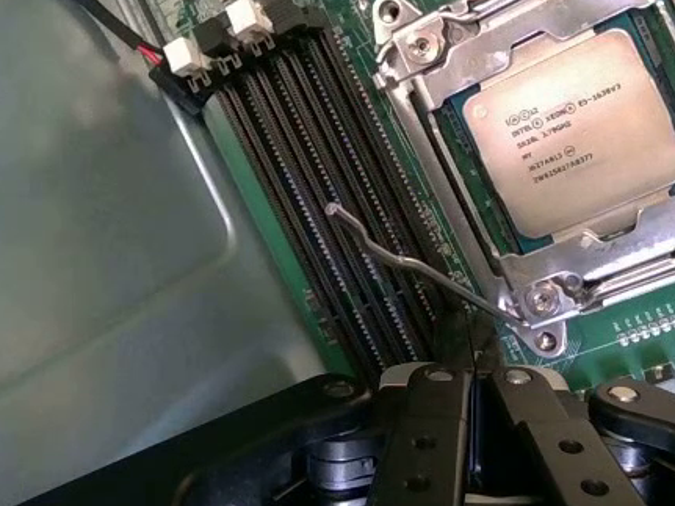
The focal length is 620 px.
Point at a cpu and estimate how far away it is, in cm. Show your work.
Location: (581, 138)
Endpoints: (486, 168), (658, 92)
Span in pixels = sqrt((658 - 486)**2 + (168 - 92)**2) = 188 px
Actual span ~ 4.3 cm
Distance from the camera = focal length * actual span / span in pixels = 620 * 4.3 / 188 = 14.2 cm
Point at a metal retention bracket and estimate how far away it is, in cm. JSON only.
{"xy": [602, 0], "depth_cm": 13.8}
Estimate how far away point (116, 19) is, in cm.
15.9
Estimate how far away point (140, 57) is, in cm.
16.4
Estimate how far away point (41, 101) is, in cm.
13.1
